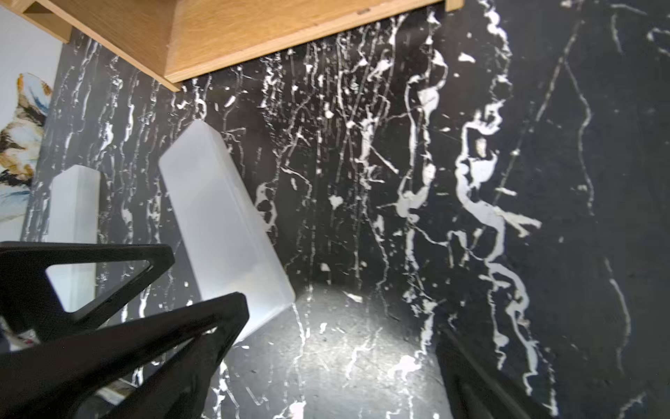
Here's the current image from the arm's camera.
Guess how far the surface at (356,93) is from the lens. 20.5 cm.
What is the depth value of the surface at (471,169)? 16.2 cm.
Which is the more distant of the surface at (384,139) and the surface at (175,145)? The surface at (175,145).
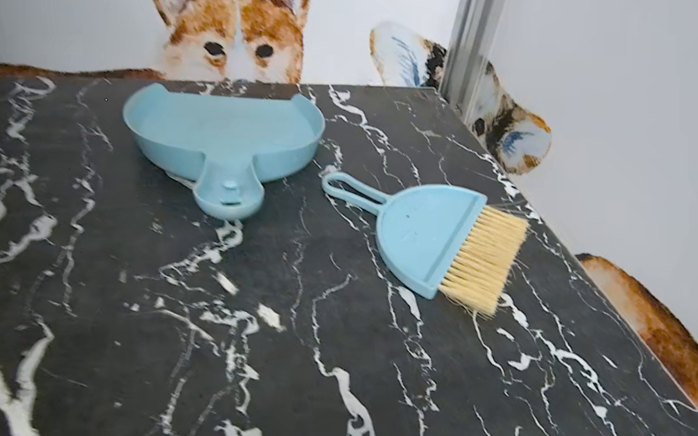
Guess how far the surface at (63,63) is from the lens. 45.6 cm.
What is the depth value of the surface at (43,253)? 27.8 cm.
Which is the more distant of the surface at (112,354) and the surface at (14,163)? The surface at (14,163).
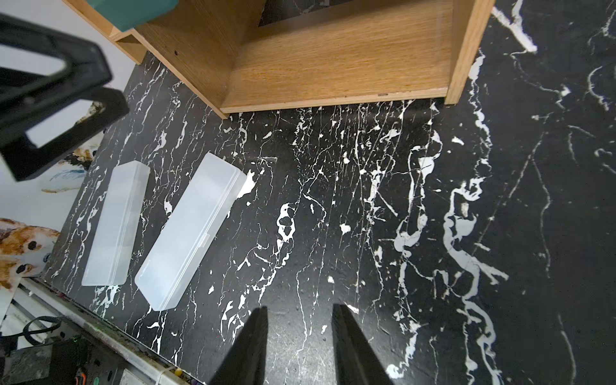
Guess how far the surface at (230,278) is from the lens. 27.3 cm.
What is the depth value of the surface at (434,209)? 20.6 cm.
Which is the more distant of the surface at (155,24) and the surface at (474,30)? The surface at (155,24).
